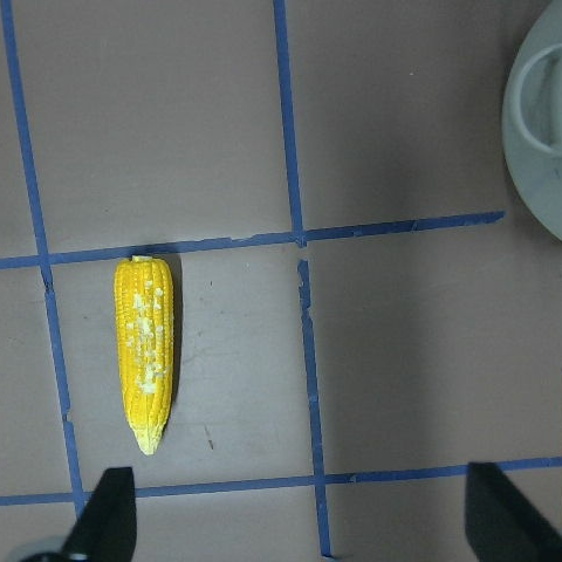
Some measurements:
<question>Determine whether the corn is narrower than 0.029 m.
(A) Yes
(B) No</question>
<answer>(B) No</answer>
<question>What's the distance to the corn from the camera position?
(A) 0.458 m
(B) 0.746 m</question>
<answer>(A) 0.458 m</answer>
<question>Please, the length of the corn?
(A) 0.051 m
(B) 0.096 m
(C) 0.340 m
(D) 0.180 m</question>
<answer>(D) 0.180 m</answer>
